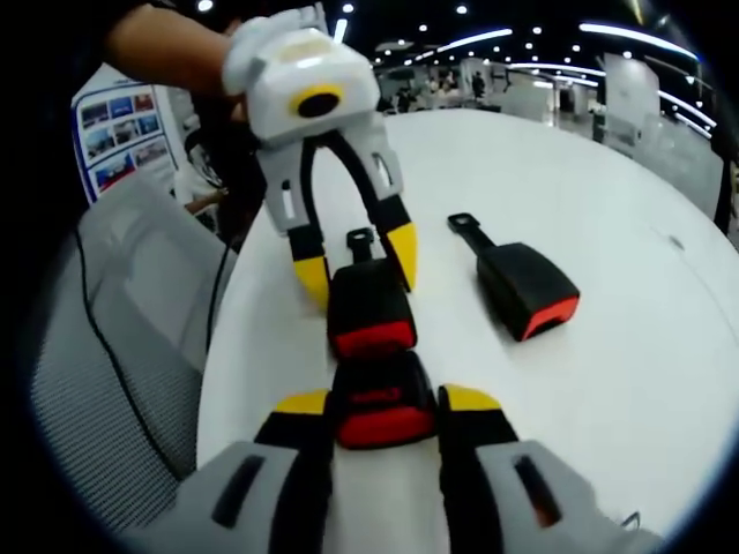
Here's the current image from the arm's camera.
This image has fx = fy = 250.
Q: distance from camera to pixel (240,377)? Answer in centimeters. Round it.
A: About 15 centimeters.
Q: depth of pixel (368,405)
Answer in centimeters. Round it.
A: About 10 centimeters.
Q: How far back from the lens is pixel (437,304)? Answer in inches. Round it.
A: About 7 inches.
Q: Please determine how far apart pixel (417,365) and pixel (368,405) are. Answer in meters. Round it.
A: About 0.03 meters.
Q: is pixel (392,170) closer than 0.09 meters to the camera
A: No.
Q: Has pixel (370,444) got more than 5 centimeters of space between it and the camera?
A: Yes.
